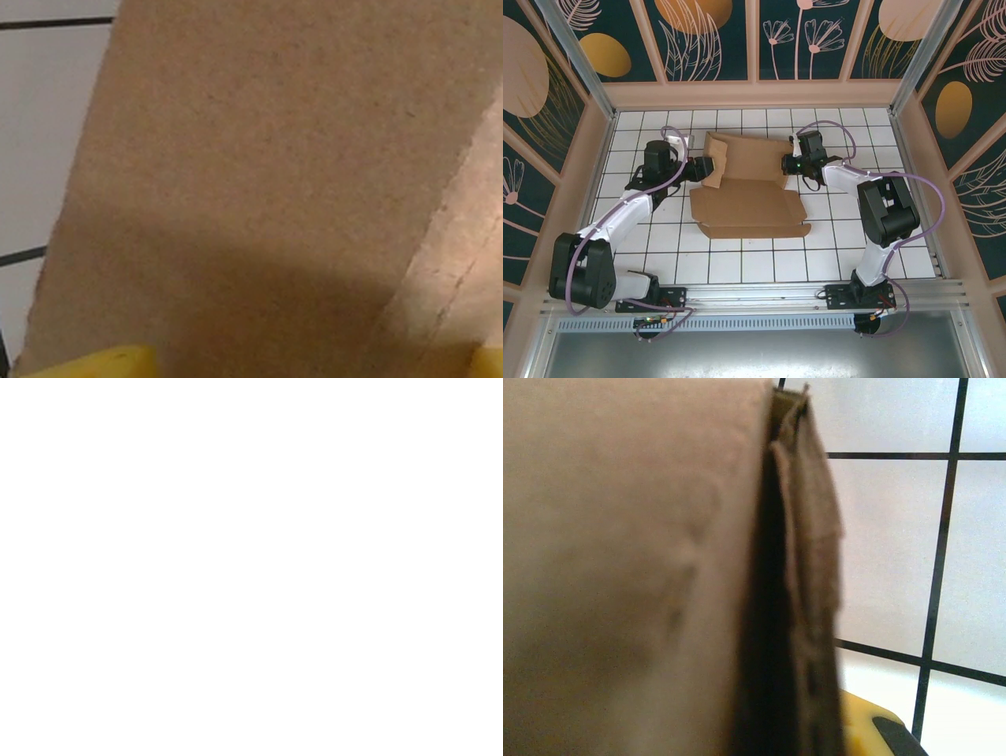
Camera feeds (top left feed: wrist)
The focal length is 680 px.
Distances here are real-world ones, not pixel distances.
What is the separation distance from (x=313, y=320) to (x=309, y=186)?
0.017 metres

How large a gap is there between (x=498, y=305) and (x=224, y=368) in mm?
38

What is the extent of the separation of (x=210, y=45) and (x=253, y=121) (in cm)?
1.1

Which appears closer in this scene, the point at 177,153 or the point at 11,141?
the point at 177,153

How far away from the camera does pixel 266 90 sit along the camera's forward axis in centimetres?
8.2

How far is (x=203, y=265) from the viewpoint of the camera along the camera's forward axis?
9.3cm

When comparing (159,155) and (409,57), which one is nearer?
(409,57)

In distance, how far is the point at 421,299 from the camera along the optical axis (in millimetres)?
80

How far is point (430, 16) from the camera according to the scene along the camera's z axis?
0.069 m

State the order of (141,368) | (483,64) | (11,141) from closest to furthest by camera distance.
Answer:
(483,64) → (141,368) → (11,141)

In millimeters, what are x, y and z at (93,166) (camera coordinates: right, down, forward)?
(-23, -3, 100)

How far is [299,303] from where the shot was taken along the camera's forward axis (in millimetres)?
86

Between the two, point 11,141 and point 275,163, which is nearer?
point 275,163

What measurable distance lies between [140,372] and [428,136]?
46 millimetres

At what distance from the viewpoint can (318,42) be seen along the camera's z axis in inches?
3.02

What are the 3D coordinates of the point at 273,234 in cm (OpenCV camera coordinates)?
(0.3, 0.6, 8.6)

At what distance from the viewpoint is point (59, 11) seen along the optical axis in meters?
0.306

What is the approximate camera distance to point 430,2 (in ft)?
0.225

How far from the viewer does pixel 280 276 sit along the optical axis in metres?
0.086

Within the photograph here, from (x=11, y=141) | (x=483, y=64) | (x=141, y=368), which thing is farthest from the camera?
(x=11, y=141)

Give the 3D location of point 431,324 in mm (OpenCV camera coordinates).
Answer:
(22, 17, 84)
